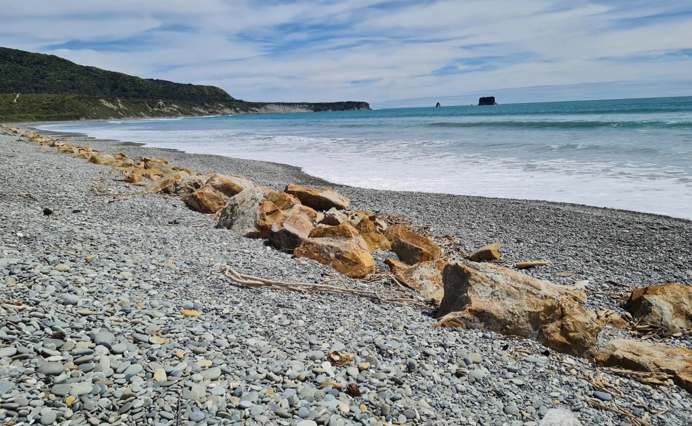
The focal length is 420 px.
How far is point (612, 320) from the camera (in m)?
4.30
